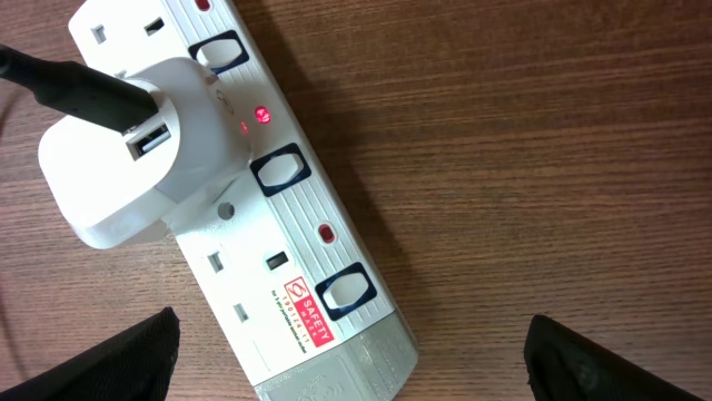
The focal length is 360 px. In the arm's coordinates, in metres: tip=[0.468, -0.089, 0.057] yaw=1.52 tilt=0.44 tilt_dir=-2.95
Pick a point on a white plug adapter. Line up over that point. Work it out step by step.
White plug adapter: at (135, 182)
Where the gripper would land: (365, 291)
Gap right in the image: about -0.069 m
Gap up in the image: about 0.040 m
Image right, in the arm's axes = (cos(yaw), sin(yaw)) = (cos(1.52), sin(1.52)) = (0.051, 0.999)
Image up, in the arm's axes = (-sin(yaw), cos(yaw)) = (-0.999, 0.051)
Move = gap right * image right + gap up * image up = -0.069 * (0.051, 0.999) + 0.040 * (-0.999, 0.051) = (-0.043, -0.067) m
Goal = tip + move = (0.468, -0.089) + (-0.043, -0.067) = (0.425, -0.156) m
Distance to move = sqrt((-0.043)^2 + (-0.067)^2) = 0.080 m
Lined up before the move (within 0.02 m)? 0.080 >= 0.02, so no
